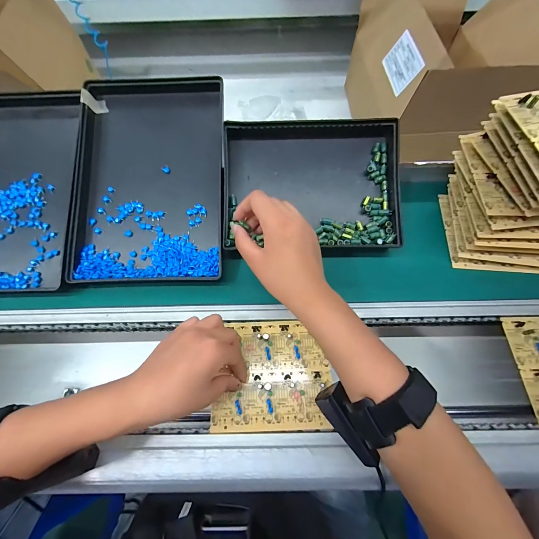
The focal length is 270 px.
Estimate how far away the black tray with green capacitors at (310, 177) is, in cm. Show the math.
Edge pixels: (224, 186), (399, 187)
True span ≈ 23.4 cm
Span in the image = sqrt((399 - 224)^2 + (187 - 186)^2) = 175 px
Distance from the camera = focal length * true span / span in the image = 270 * 23.4 / 175 = 36.1 cm
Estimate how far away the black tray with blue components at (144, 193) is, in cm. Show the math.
Edge pixels: (144, 79), (144, 281)
True span ≈ 27.2 cm
Span in the image = 281 - 79 = 202 px
Distance from the camera = focal length * true span / span in the image = 270 * 27.2 / 202 = 36.4 cm
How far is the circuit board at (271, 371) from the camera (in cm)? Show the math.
Edge pixels: (209, 426), (332, 426)
True span ≈ 14.3 cm
Span in the image = 332 - 209 = 123 px
Distance from the camera = focal length * true span / span in the image = 270 * 14.3 / 123 = 31.4 cm
